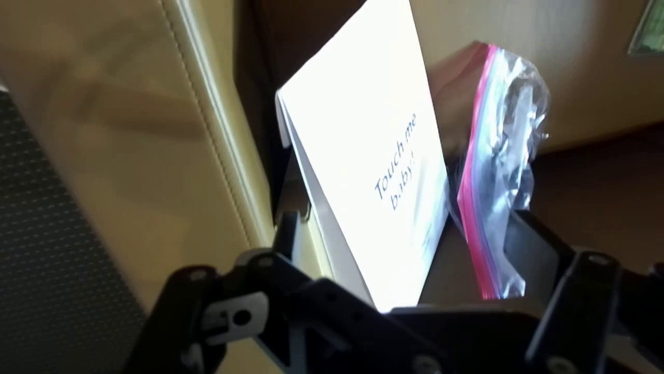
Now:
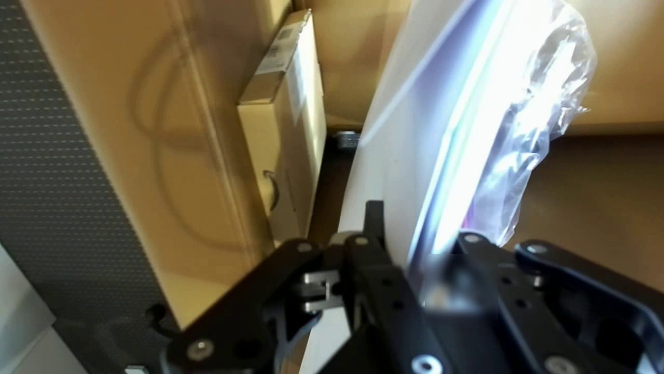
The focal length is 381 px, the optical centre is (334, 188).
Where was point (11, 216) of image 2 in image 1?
out of view
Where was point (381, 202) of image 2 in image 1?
moved
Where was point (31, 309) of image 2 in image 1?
out of view
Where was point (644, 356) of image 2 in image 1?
on the gripper
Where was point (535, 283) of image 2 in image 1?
on the gripper
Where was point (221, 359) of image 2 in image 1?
on the gripper
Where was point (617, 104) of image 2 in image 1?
[571, 124]
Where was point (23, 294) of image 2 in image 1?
out of view
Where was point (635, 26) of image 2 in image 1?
[576, 63]
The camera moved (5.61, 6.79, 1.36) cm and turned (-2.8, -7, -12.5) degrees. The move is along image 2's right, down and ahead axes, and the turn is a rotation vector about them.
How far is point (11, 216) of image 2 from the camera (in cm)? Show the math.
Same point in image 1: out of view, so can't triangulate
Estimated depth ≈ 131.4 cm
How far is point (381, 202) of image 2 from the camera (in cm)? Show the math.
Same point in image 1: it moved, so can't triangulate
Estimated depth ≈ 15.9 cm
